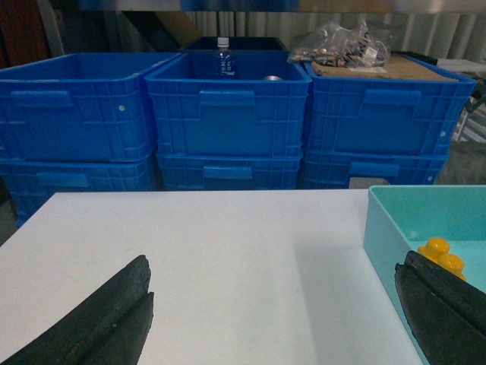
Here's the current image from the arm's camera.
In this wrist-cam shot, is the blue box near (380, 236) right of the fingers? Yep
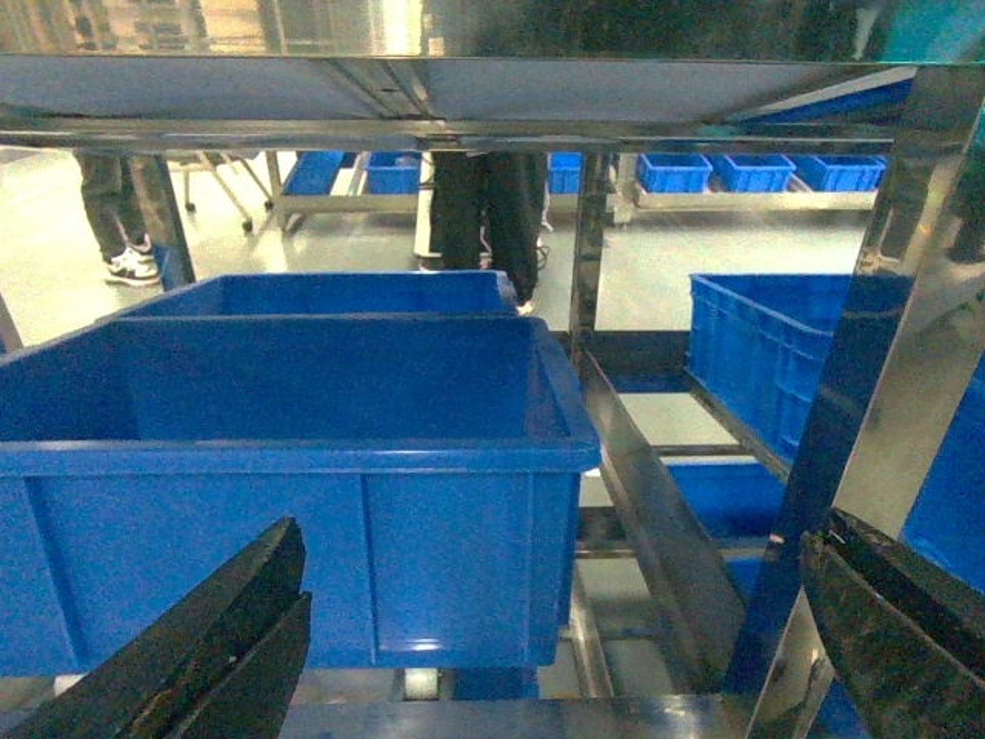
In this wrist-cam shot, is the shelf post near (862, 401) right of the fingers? Yep
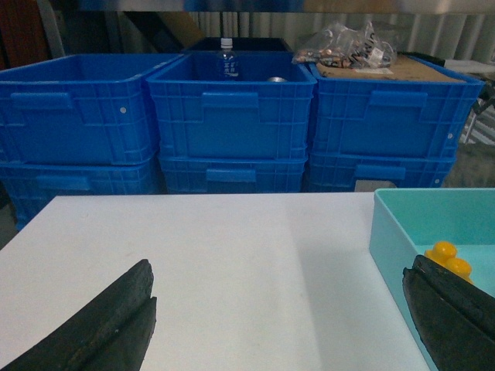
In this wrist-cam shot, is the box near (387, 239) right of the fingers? Yep
